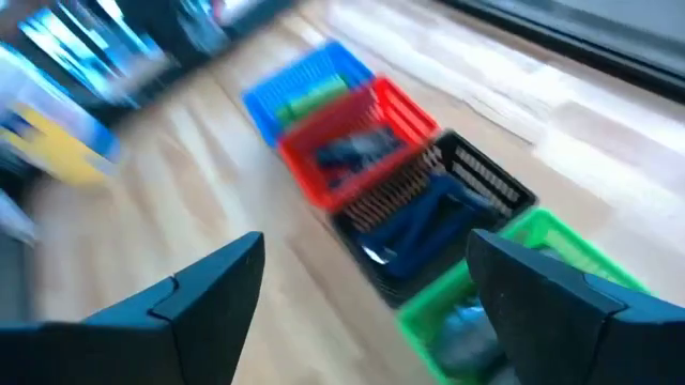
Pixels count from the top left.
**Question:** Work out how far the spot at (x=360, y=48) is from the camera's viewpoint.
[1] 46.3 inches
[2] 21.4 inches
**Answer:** 2

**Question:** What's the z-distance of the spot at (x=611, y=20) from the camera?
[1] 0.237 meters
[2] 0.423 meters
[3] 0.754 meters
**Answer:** 2

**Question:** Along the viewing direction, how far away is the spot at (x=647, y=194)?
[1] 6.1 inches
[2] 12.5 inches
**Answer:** 2

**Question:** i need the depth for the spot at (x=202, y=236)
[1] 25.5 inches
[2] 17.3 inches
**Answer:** 2

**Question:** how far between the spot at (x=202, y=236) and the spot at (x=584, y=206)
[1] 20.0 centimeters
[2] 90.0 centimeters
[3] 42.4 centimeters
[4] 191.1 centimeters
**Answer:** 3

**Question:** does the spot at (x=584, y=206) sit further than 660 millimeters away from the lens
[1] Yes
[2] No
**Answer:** 2

